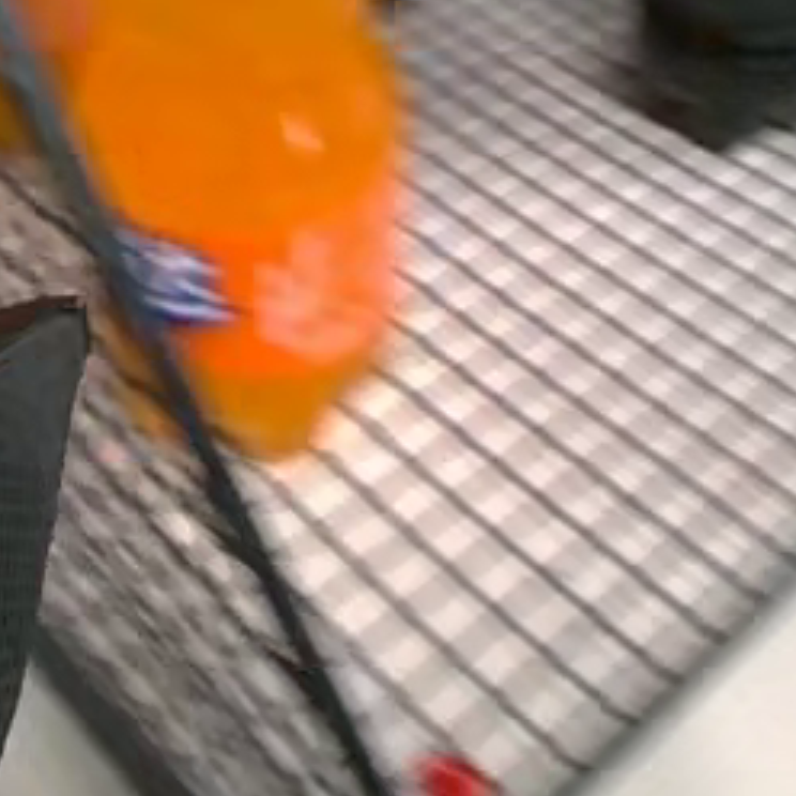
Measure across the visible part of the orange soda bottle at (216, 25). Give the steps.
True span ≈ 5.0 cm
Endpoints: (88, 20), (377, 33)
Span in pixels = sqrt((377 - 88)^2 + (33 - 20)^2) = 289 px
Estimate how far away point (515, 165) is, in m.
0.345
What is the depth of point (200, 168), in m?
0.219
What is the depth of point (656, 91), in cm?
37.3
